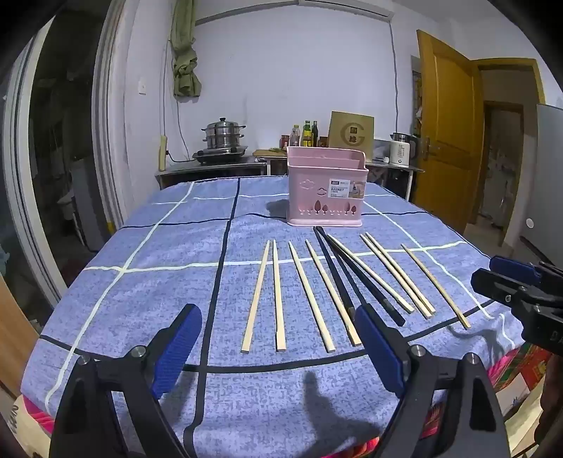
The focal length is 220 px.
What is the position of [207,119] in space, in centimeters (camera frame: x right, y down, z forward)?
(-58.6, -104.2, 148.4)

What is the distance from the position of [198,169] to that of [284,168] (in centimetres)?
65.1

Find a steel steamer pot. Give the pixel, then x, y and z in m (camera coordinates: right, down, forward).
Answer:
[224, 136], at (-0.367, -0.736, 1.281)

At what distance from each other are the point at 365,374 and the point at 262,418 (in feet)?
0.294

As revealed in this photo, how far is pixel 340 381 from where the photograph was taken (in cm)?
14.4

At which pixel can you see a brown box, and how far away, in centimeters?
(349, 132), 115.7 centimeters

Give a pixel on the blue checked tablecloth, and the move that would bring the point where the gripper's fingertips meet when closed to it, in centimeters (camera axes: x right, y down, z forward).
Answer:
(176, 267), offset (-14.3, -0.6, 14.5)

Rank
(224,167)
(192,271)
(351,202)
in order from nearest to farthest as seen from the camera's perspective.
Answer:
(192,271) < (351,202) < (224,167)

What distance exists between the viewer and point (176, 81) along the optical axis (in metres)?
1.179

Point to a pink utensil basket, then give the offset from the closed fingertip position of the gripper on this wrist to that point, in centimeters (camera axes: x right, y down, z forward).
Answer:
(324, 186), offset (8.0, -14.0, 23.4)

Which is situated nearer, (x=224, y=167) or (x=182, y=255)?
(x=182, y=255)

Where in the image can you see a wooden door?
(447,123)

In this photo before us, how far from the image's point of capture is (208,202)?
513 mm

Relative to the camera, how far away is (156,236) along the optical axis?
1.168 ft

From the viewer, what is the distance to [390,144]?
4.089 ft

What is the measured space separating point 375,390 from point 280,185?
59.0 cm

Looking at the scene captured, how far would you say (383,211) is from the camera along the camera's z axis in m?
0.472

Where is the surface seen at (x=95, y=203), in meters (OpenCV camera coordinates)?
(-1.389, -0.326, 1.176)

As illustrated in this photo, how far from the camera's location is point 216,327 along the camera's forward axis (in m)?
0.193

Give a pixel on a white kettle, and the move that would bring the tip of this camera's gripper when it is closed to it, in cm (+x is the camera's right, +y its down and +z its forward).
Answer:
(401, 150), offset (82.3, -68.3, 105.5)

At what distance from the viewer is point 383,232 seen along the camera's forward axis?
37.0 cm

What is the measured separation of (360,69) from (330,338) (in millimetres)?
1997

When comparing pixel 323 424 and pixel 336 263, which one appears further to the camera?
pixel 336 263
